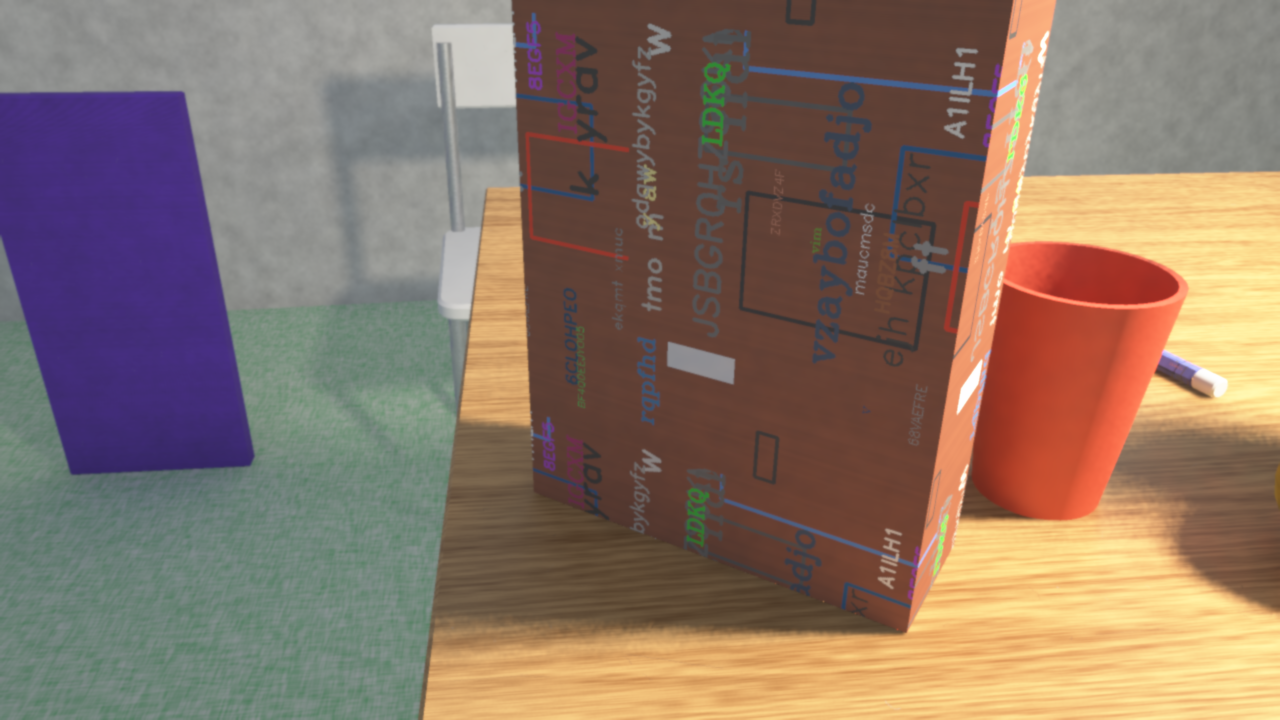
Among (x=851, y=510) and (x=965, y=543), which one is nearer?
(x=851, y=510)

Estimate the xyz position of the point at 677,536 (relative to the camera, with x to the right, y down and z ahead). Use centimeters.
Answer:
(1.4, 6.7, 36.4)

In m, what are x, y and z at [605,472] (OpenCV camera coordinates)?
(-0.013, 0.044, 0.372)

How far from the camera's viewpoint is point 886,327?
0.286 m

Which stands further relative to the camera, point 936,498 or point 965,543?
point 965,543

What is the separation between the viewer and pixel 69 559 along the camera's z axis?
5.545 ft

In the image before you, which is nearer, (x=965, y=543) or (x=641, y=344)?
(x=641, y=344)

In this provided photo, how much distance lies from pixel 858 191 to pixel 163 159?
1700 millimetres

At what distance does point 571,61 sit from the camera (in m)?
0.311

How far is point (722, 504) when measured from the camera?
346 mm

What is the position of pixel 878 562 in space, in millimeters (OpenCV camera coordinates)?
(80, 68, 319)

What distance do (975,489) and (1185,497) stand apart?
0.087 metres

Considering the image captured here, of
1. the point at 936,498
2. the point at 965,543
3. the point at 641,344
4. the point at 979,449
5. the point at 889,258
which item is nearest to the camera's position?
the point at 889,258

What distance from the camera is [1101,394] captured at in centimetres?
35.2

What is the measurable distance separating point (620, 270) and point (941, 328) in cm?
11.1

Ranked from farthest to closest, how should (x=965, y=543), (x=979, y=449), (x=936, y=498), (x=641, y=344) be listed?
1. (x=979, y=449)
2. (x=965, y=543)
3. (x=641, y=344)
4. (x=936, y=498)

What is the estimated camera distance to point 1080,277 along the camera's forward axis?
1.302ft

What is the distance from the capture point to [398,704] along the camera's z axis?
139.5 cm

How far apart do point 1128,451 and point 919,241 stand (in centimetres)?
22.9

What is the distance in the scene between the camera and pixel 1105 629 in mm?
327

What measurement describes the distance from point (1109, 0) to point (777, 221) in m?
2.921

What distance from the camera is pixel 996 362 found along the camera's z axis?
0.370m

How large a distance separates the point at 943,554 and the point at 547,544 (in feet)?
0.485
